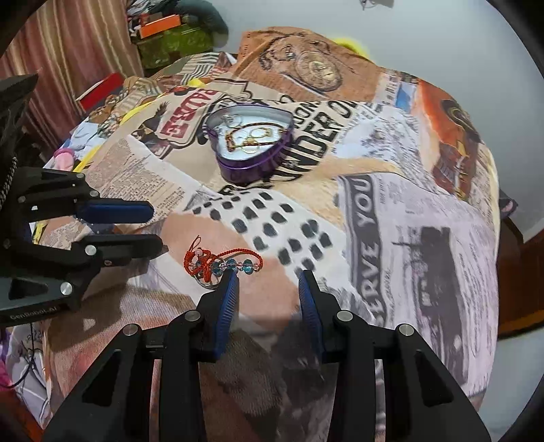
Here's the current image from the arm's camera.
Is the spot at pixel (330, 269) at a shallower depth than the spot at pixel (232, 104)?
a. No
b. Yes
b
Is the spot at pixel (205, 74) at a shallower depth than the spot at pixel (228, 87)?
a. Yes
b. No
b
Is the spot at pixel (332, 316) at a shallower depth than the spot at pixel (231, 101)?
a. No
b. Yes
b
